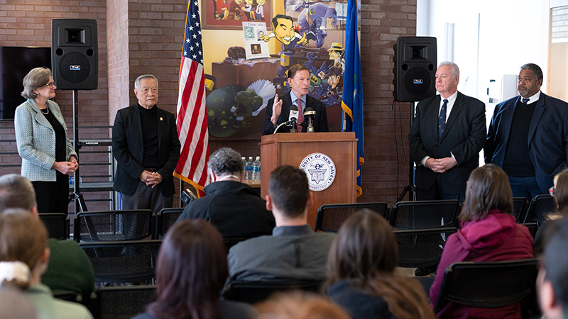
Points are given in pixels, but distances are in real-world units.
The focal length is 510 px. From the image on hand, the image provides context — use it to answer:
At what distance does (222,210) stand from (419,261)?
3.95 feet

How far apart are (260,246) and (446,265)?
955 millimetres

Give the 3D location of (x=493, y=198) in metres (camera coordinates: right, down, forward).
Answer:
(0.95, 0.18, 2.31)

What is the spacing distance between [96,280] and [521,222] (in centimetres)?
293

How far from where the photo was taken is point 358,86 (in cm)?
535

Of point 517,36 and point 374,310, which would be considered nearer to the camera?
point 374,310

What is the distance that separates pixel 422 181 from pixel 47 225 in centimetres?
325

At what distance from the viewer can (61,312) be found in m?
1.35

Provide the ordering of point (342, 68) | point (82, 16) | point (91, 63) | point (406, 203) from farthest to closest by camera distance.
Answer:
point (82, 16), point (342, 68), point (91, 63), point (406, 203)

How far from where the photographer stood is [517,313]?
7.43 feet

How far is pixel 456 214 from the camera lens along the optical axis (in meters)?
3.60

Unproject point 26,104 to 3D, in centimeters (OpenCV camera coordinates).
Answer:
(-205, -44, 405)

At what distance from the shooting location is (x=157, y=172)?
14.3 feet

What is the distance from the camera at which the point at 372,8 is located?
5.97 meters

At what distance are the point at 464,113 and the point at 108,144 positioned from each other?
3.94 metres

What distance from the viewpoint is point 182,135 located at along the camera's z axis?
495cm

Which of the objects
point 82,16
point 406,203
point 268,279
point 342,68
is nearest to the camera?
point 268,279

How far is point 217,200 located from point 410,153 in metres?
2.77

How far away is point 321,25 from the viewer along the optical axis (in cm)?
579

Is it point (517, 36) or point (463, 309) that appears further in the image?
point (517, 36)

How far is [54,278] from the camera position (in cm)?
184

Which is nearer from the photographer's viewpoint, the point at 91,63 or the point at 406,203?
the point at 406,203

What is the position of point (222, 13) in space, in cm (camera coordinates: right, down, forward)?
(-66, -158, 550)
